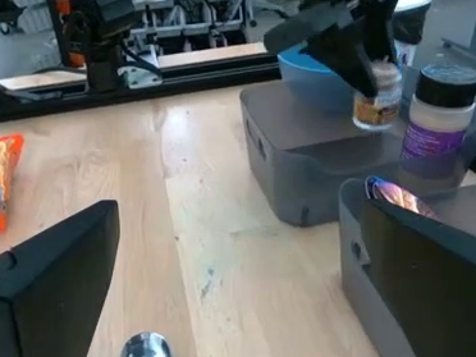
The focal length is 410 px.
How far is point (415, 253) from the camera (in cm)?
8.4
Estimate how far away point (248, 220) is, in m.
0.38
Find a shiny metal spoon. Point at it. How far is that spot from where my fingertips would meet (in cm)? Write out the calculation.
Where the fingertips would meet: pixel (239, 214), depth: about 10.9 cm
Shiny metal spoon: pixel (147, 352), depth: about 25.1 cm
Forward = object depth - fingertip depth = 25.1 - 10.9 = 14.2 cm
Right of the fingertips: about -4.2 cm
Down from the fingertips: about 10.9 cm
Distance = sqrt(forward^2 + right^2 + down^2) = sqrt(14.2^2 + (-4.2)^2 + 10.9^2) = 18.4 cm
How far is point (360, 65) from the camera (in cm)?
36.2
